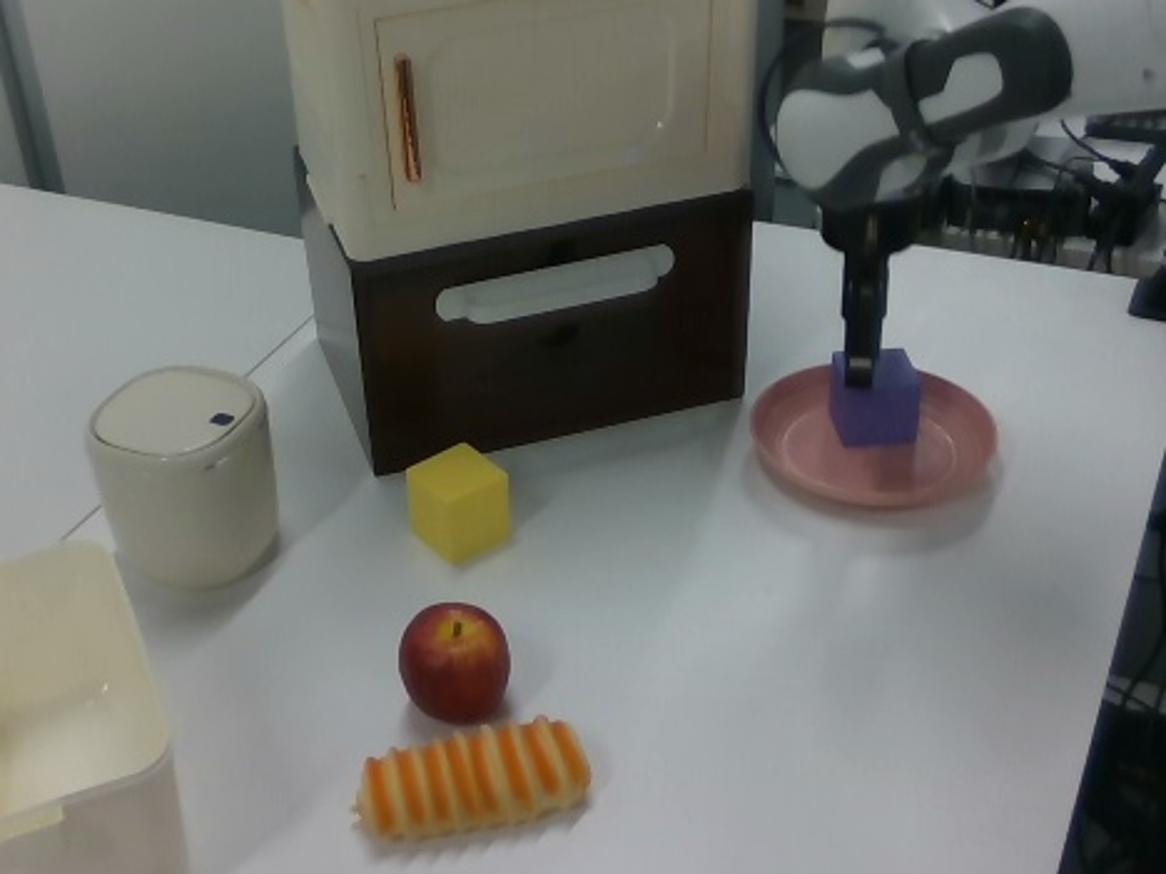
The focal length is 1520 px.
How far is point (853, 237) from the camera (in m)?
1.178
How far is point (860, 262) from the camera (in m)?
1.187
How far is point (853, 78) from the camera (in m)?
0.973
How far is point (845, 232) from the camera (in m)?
1.180
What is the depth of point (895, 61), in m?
0.932
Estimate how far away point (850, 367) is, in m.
1.231
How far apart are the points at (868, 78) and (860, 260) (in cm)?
25.8
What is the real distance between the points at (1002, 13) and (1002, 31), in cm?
1.3
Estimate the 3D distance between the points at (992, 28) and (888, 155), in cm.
12.0
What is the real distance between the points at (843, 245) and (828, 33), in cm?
17.2
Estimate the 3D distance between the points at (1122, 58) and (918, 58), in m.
0.128
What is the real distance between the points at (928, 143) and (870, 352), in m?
0.294
